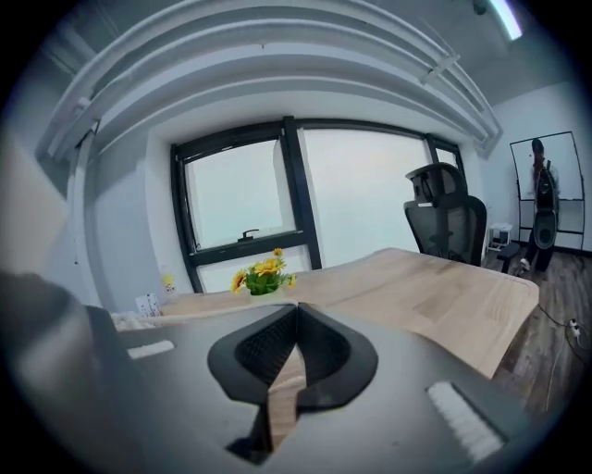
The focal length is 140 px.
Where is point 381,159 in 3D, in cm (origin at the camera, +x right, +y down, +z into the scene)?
(74.2, -67.2, 104.5)

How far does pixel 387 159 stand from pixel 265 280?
1385mm

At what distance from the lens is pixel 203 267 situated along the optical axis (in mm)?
916

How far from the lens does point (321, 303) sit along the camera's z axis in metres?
0.42

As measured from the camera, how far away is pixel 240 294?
1.903ft

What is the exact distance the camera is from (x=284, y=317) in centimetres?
8.8

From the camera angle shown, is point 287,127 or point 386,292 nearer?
point 386,292

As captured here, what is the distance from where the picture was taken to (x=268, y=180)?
3.179 ft

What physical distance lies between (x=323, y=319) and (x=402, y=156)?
1643 millimetres

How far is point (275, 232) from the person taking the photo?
1.01 metres

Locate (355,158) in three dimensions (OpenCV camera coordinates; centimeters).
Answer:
(47.1, -62.6, 101.2)

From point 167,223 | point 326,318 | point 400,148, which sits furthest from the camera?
point 400,148

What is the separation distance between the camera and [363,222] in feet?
3.50

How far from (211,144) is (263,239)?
798 millimetres

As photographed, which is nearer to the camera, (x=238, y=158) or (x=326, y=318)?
(x=326, y=318)

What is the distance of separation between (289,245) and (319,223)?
27.5 centimetres

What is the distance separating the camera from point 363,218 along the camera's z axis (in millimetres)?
1061

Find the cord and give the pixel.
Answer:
(126,320)
